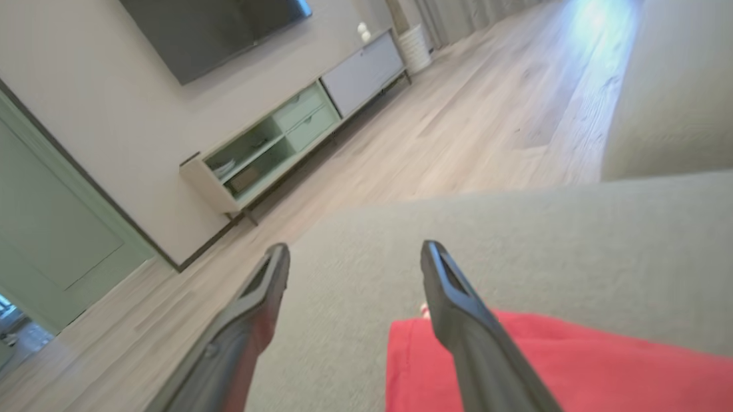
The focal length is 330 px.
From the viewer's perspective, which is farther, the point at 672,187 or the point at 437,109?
the point at 437,109

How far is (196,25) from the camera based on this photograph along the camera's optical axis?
202.6 cm

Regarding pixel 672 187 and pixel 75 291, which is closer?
pixel 672 187

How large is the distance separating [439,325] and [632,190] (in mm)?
282

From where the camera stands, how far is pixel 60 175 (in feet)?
6.403

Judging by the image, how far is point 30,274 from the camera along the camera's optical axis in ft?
6.289

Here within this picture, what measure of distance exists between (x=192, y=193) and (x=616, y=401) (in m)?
2.259

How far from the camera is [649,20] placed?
618mm

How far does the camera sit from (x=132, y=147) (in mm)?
1834

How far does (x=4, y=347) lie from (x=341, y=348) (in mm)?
3135

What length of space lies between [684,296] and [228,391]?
23.0 cm

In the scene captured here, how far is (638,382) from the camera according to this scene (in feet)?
0.418

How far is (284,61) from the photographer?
2492 mm

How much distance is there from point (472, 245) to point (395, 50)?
2.843 meters

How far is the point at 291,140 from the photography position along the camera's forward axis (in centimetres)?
209.1

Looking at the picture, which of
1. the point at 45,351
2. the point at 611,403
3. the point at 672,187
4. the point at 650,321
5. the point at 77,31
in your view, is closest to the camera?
the point at 611,403

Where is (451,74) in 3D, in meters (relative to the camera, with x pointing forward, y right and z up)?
(2.498, 0.623, 0.967)

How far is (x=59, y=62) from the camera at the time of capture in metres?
1.634

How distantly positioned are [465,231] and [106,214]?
2505 mm

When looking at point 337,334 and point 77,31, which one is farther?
point 77,31

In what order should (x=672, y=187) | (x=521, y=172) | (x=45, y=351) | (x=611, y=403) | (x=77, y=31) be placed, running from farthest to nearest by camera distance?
1. (x=45, y=351)
2. (x=77, y=31)
3. (x=521, y=172)
4. (x=672, y=187)
5. (x=611, y=403)

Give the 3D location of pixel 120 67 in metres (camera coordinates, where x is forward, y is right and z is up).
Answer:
(1.815, -1.402, 0.794)

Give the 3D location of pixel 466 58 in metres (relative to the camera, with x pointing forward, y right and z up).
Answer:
(2.702, 0.789, 1.170)
